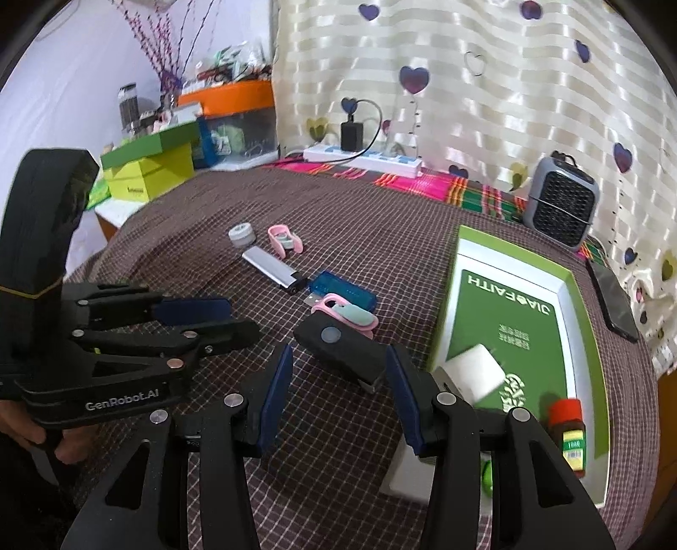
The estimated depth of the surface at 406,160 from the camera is 460 mm.
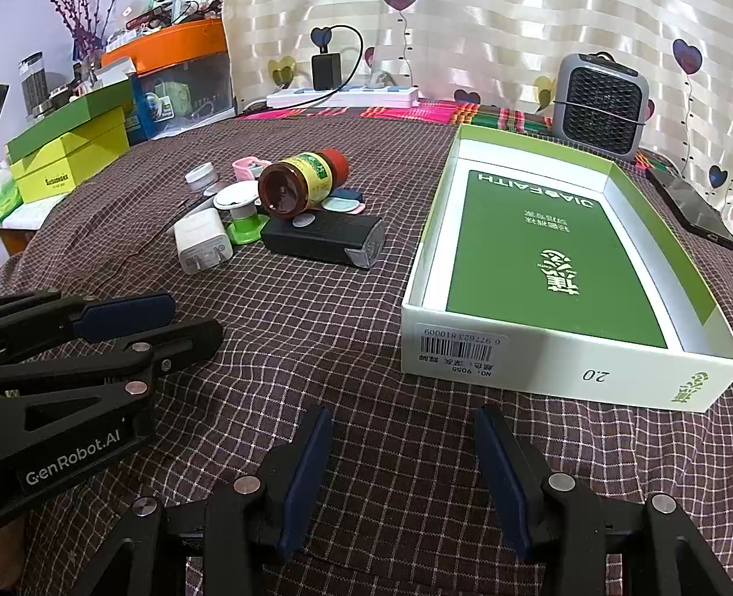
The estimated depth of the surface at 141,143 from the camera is 524 mm.
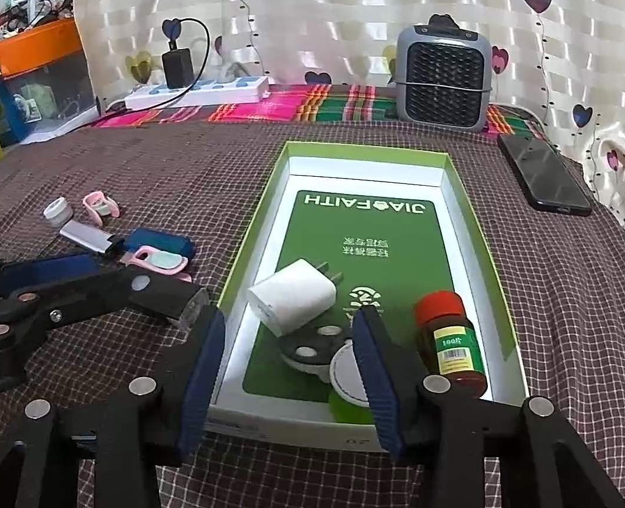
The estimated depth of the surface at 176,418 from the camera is 70 mm.
